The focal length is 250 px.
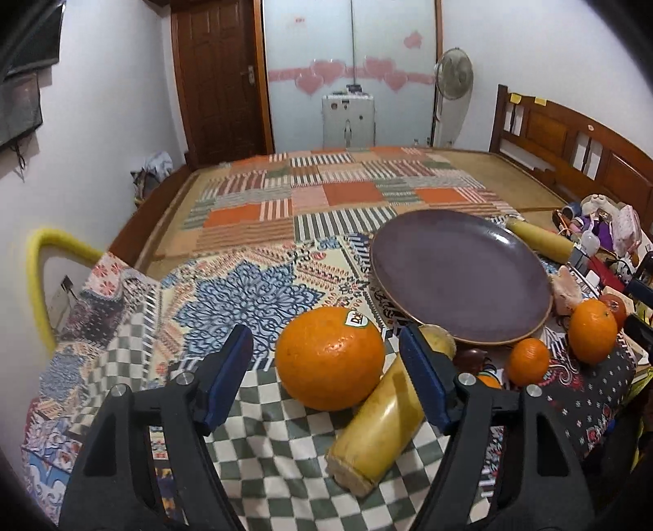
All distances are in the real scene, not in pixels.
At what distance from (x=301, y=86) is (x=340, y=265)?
1965 millimetres

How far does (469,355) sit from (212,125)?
281.0 centimetres

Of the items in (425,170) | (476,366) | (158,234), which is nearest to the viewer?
(476,366)

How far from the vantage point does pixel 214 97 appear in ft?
6.394

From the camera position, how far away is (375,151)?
117.9 centimetres

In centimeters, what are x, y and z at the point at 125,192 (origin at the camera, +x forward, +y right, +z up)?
(124.0, -136.4, 47.7)

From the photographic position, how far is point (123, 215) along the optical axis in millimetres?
1221

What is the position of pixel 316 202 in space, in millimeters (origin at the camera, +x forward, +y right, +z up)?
(761, -32, 187)

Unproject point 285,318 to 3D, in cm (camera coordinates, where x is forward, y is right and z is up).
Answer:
(21.1, -3.6, -4.8)

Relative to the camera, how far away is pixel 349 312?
145mm

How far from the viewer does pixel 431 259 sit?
24.3 cm

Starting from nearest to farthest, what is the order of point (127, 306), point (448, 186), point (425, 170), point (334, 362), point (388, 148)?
point (334, 362) → point (127, 306) → point (448, 186) → point (425, 170) → point (388, 148)

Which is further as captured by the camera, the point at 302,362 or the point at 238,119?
the point at 238,119

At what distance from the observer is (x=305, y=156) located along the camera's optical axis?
1134 millimetres

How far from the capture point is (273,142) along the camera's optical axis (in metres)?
1.886

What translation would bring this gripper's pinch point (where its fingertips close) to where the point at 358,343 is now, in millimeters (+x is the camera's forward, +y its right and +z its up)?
(-4, 17, -7)

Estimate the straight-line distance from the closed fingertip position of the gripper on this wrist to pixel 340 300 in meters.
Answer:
0.095

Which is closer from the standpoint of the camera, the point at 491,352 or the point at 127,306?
the point at 491,352

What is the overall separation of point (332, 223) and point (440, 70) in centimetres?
147.9

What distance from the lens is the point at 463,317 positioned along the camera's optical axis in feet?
0.598

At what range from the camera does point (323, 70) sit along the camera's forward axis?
5.105 ft

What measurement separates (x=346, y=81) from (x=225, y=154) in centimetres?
149.2

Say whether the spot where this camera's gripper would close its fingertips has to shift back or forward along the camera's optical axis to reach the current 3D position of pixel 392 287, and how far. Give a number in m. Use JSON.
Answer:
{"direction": "forward", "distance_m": 0.072}

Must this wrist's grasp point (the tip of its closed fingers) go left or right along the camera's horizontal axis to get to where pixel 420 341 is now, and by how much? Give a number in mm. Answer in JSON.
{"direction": "right", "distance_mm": 39}

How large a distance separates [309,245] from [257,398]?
180mm

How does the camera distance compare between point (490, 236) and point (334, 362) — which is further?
point (490, 236)

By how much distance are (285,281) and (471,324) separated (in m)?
0.177
